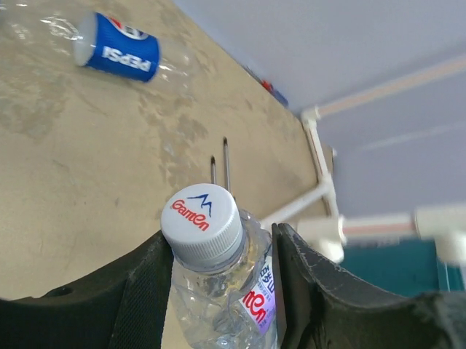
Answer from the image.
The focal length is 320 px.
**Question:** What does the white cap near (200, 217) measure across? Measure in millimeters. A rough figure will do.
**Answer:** I'd estimate 29 millimeters.

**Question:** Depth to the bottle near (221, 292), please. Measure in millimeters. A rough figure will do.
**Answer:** It's about 137 millimeters away.

